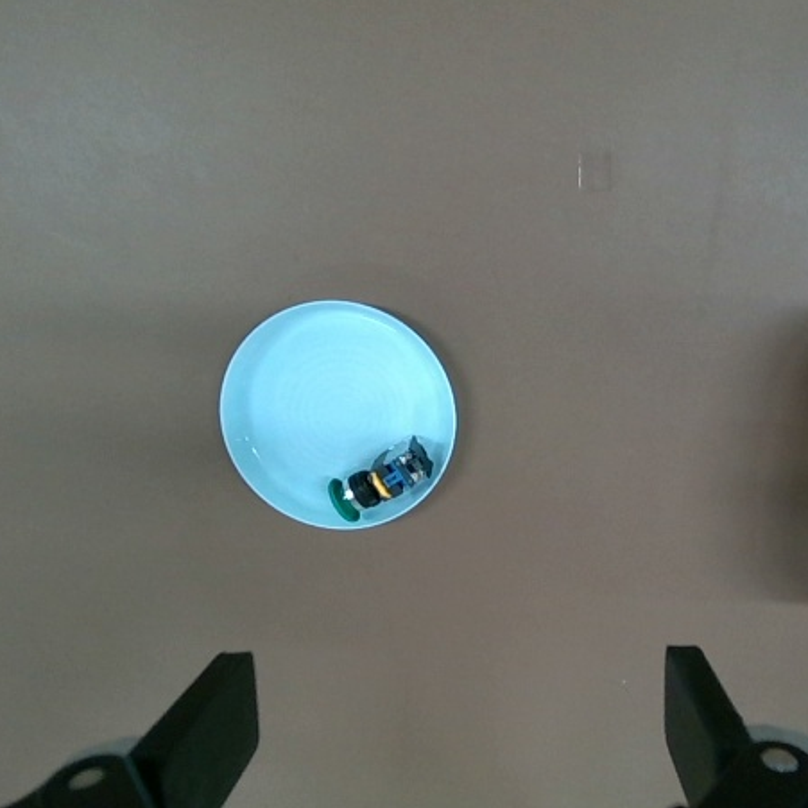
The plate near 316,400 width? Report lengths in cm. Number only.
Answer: 18.8
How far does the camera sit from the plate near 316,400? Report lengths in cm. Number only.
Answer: 56.3
